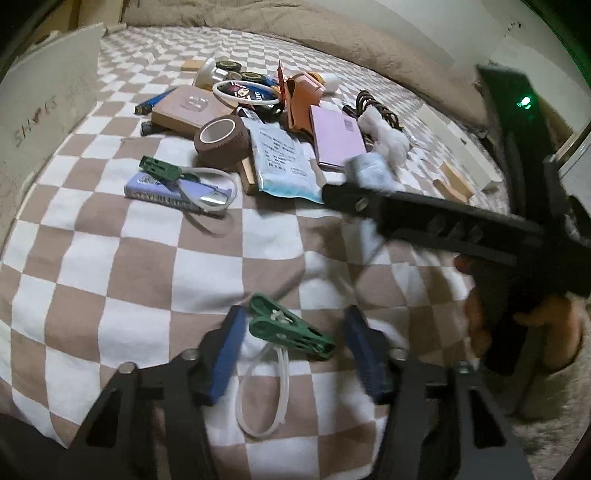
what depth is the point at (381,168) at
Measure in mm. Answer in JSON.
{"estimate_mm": 123}
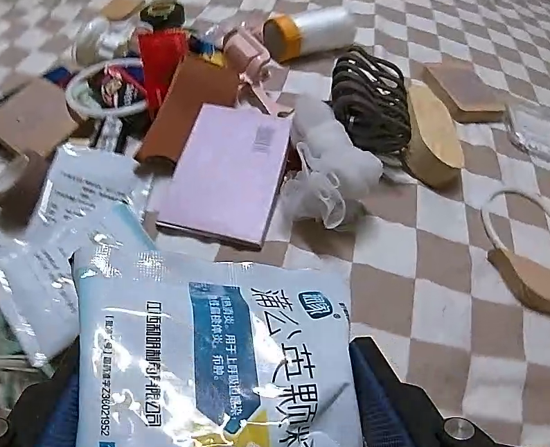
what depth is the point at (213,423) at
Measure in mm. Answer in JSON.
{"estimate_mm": 89}
